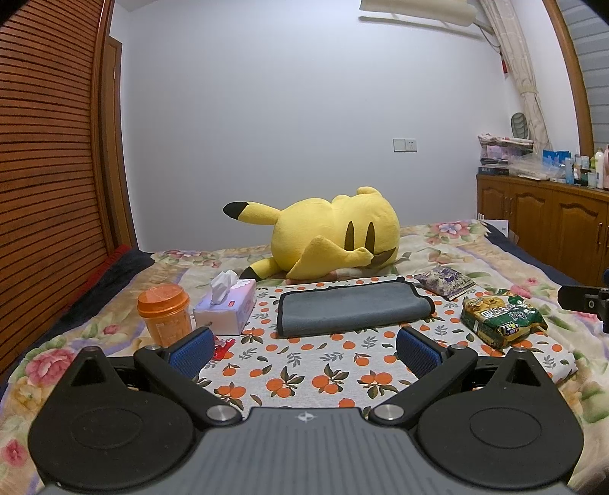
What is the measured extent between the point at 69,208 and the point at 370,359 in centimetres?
89.6

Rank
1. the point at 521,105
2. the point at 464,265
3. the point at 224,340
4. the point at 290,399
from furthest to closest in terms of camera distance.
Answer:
the point at 521,105
the point at 464,265
the point at 224,340
the point at 290,399

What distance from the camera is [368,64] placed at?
1532mm

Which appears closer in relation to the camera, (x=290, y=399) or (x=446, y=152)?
(x=290, y=399)

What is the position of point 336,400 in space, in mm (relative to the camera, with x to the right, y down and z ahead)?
(37, 175, 333)

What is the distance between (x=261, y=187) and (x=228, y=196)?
0.227 m

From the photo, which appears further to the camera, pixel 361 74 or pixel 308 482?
pixel 361 74

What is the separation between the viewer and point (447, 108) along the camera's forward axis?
63.83 inches

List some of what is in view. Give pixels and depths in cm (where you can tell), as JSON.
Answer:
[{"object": "grey towel", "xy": [352, 308], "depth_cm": 54.4}, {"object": "yellow plush toy", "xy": [334, 238], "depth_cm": 77.9}, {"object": "green snack bag", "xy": [502, 321], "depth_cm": 38.0}, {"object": "wooden cabinet", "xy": [552, 224]}, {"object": "orange cup", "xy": [164, 313], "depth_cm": 34.8}, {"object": "tissue box", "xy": [226, 308], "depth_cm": 49.6}]

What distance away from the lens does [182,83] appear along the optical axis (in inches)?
59.46

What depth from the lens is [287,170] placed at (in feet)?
5.729

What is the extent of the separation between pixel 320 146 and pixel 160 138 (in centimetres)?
110.1

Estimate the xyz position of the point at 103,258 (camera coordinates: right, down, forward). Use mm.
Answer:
(-713, -19, 806)

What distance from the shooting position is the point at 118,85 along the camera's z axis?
140.4 cm

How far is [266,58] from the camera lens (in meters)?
1.499

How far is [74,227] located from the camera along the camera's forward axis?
645 mm

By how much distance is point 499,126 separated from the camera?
163.5cm

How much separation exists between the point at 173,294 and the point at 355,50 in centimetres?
193.3
